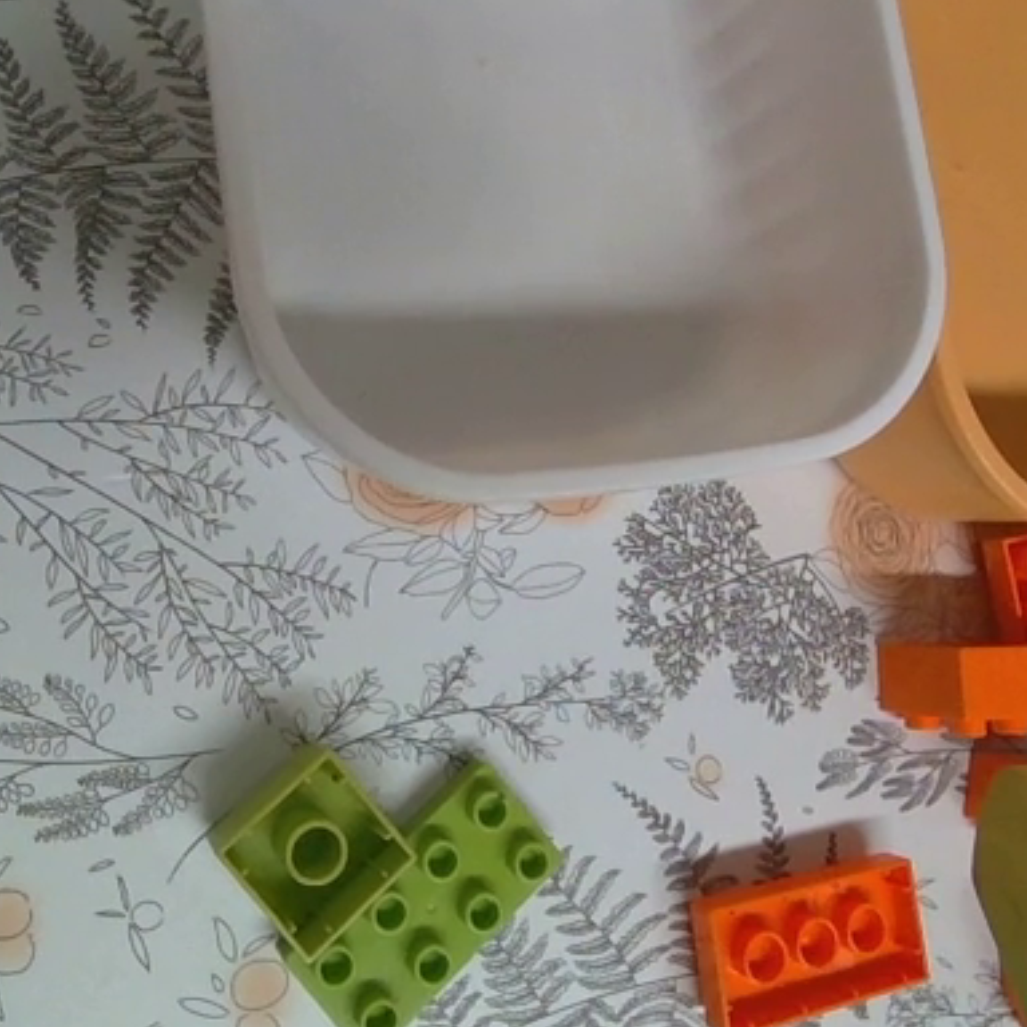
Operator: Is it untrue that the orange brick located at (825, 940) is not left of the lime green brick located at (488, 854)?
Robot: No
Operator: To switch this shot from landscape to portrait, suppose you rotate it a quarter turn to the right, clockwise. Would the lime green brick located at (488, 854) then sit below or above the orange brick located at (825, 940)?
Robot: Above
